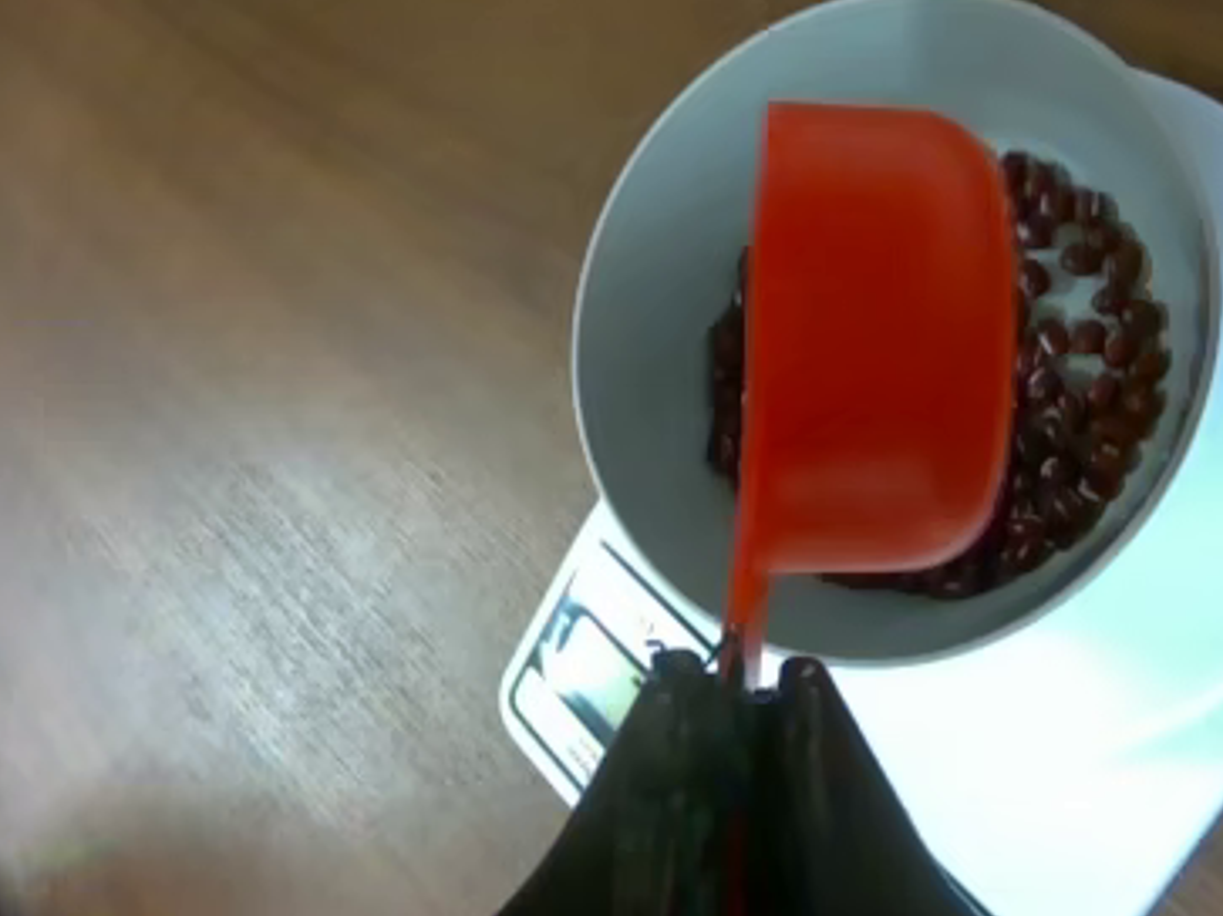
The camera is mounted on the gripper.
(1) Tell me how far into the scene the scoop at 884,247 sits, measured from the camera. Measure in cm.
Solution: 12.9
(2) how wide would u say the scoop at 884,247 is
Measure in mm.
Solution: 31
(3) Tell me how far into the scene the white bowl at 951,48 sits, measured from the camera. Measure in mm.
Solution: 205
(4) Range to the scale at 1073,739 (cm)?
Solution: 20.6
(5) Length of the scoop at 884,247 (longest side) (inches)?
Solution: 2.3
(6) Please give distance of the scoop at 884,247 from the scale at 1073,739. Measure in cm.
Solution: 12.6
